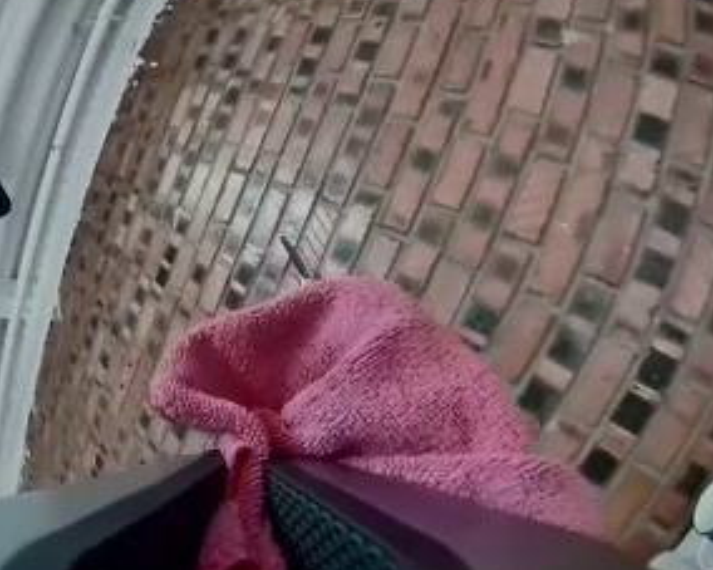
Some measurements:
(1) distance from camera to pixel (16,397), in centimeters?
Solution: 113.4
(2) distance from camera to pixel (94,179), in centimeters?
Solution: 103.8
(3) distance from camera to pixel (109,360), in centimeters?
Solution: 91.8
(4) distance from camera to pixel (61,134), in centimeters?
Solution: 91.1
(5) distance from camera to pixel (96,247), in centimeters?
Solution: 99.3
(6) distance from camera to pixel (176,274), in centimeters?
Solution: 82.0
